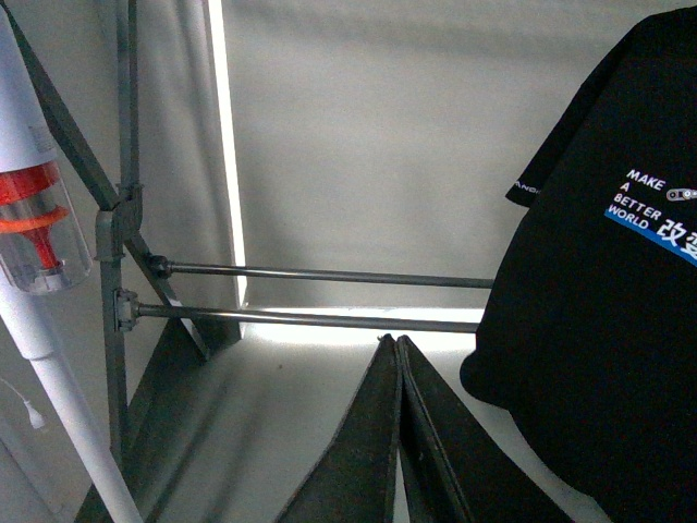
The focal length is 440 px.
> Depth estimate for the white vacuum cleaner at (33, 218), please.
49.2 centimetres.
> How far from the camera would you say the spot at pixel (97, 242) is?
85.4 centimetres.
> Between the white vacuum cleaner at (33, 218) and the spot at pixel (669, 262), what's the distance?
78.2 centimetres.
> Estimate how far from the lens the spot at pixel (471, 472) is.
6.2 centimetres.
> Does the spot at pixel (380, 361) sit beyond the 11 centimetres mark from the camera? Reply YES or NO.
NO.
